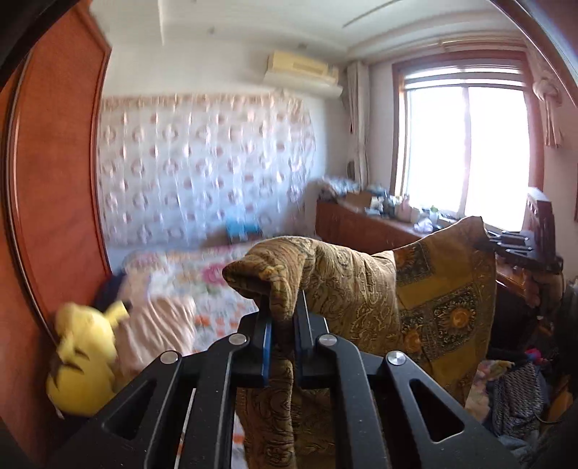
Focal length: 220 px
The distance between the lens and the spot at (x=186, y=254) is 1.33 m.
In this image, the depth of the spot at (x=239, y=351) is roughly 0.07 m.
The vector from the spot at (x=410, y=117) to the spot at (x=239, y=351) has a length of 2.26 m.
